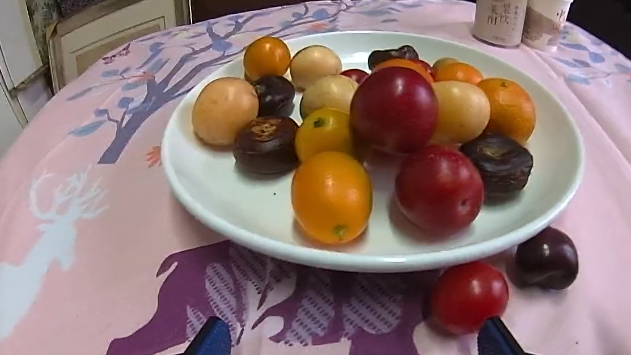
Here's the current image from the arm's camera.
Scanning this photo from top to bottom, which do you reach first, the red fruit at column 438, row 185 or the paper cup?

the paper cup

If a robot asked for the leftmost of the orange fruit at column 331, row 187 and the red fruit at column 438, row 185 picked the orange fruit at column 331, row 187, did it make a mistake?

no

If the two objects switched spots, which would shift right in the camera's view, the red fruit at column 438, row 185 or the paper cup?

the red fruit

An arrow drawn on the photo from the paper cup to the orange fruit at column 331, row 187 points which way horizontally, right or left?

left

